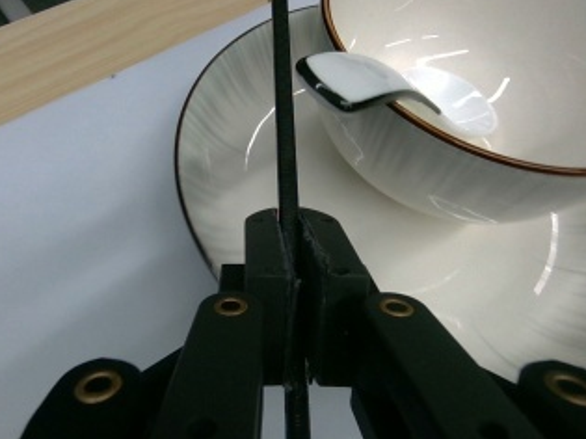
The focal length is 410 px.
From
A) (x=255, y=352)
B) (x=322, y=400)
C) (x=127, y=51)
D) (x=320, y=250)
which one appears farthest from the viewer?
(x=127, y=51)

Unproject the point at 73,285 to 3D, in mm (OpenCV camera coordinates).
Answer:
(-84, 25, 146)

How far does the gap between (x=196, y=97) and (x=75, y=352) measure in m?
0.104

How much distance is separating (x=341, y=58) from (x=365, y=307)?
5.5 cm

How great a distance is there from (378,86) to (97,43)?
20.5cm

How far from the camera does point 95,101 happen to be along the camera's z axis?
0.607 ft

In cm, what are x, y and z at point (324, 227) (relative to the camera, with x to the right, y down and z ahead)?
(0.7, 0.2, 9.8)

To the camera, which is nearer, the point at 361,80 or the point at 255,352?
the point at 255,352

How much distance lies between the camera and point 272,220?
0.359ft

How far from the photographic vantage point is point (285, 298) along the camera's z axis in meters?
0.079

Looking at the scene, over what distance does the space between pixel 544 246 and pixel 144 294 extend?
0.160m

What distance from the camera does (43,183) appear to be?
16.2cm

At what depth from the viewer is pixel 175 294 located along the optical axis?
151 mm

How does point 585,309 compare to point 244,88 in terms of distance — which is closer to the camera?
point 585,309

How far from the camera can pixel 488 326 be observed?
0.153m

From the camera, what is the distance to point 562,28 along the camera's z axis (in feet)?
0.527

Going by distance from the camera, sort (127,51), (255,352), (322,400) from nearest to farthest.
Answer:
(255,352), (322,400), (127,51)

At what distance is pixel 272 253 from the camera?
3.43 inches

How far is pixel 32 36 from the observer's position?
0.224 metres

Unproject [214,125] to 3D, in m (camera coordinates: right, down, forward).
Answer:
(-0.032, -0.038, 0.162)

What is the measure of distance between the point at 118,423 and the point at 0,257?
133 mm

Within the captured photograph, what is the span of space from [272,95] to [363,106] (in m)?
0.108

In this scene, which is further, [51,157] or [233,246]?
[51,157]
